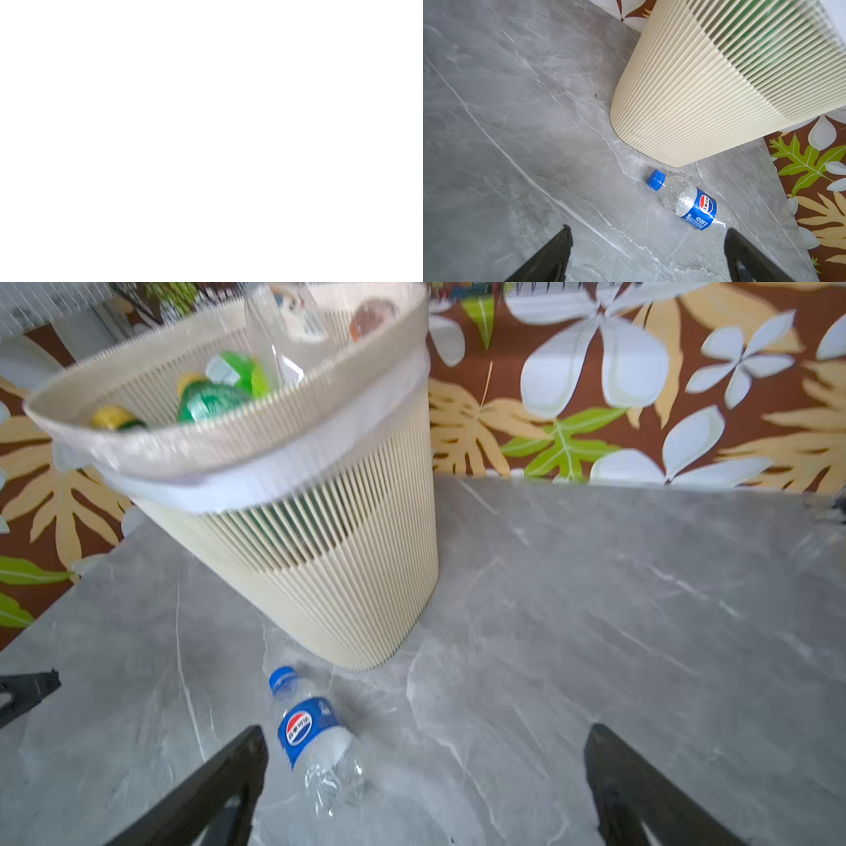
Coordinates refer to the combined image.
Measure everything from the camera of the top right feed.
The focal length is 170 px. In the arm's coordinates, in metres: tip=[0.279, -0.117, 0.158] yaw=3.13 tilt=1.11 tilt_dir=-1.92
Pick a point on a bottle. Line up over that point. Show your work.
Bottle: pixel (687, 201)
Where the gripper would land: (578, 248)
Offset right in the picture ≈ 0.140 m
Offset up in the picture ≈ 0.057 m
Picture right, in the arm's axes = (cos(yaw), sin(yaw)) = (cos(3.13), sin(3.13)) = (-1.000, 0.012)
Picture up, in the arm's axes = (-sin(yaw), cos(yaw)) = (-0.012, -1.000)
Move = offset right · picture right + offset up · picture up = 0.140 · (-1.000, 0.012) + 0.057 · (-0.012, -1.000) = (-0.141, -0.055) m
Target = tip + move = (0.279, -0.117) + (-0.141, -0.055) = (0.138, -0.172) m
Distance to move = √((-0.141)² + (-0.055)²) = 0.151 m
Lined up before the move (within 0.02 m)? 0.151 ≥ 0.02, so no
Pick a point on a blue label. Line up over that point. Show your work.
Blue label: pixel (700, 209)
Where the gripper would land: (578, 248)
Offset right in the picture ≈ 0.161 m
Offset up in the picture ≈ 0.047 m
Picture right, in the arm's axes = (cos(yaw), sin(yaw)) = (cos(3.13), sin(3.13)) = (-1.000, 0.012)
Picture up, in the arm's axes = (-sin(yaw), cos(yaw)) = (-0.012, -1.000)
Move = offset right · picture right + offset up · picture up = 0.161 · (-1.000, 0.012) + 0.047 · (-0.012, -1.000) = (-0.162, -0.045) m
Target = tip + move = (0.279, -0.117) + (-0.162, -0.045) = (0.117, -0.162) m
Distance to move = √((-0.162)² + (-0.045)²) = 0.168 m
Lined up before the move (within 0.02 m)? 0.168 ≥ 0.02, so no
